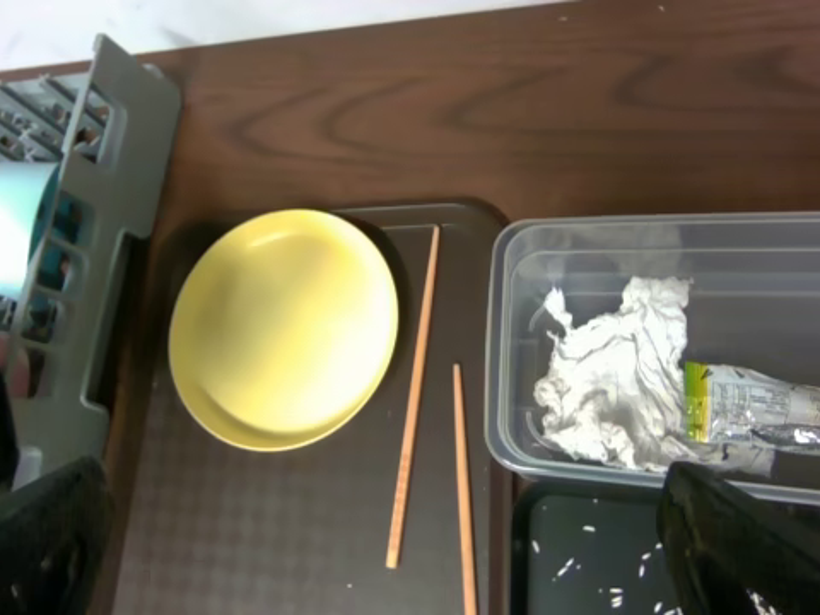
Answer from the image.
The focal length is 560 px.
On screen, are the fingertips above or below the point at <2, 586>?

above

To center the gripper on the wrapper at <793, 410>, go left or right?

right

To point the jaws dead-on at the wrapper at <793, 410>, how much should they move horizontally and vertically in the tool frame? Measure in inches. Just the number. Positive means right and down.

8.9, 4.2

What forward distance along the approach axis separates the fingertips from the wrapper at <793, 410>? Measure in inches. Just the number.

7.1

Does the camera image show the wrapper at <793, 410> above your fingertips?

yes

